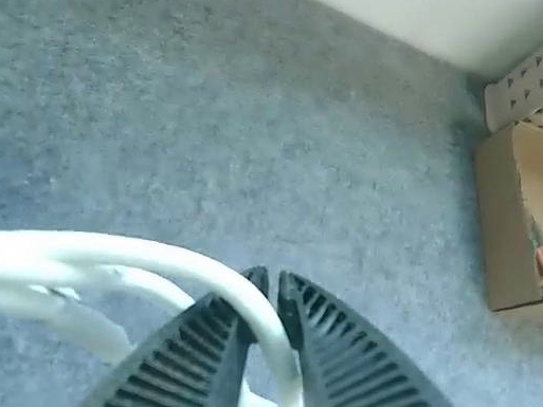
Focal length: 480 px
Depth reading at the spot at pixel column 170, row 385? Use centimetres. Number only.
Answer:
9.0
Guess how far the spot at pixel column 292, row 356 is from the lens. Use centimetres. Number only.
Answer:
11.6
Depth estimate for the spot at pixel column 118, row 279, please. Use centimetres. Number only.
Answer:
12.2
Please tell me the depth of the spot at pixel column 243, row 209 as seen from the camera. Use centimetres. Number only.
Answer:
31.5
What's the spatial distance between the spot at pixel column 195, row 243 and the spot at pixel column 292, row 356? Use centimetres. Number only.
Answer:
18.5
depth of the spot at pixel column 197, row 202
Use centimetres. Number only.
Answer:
30.5
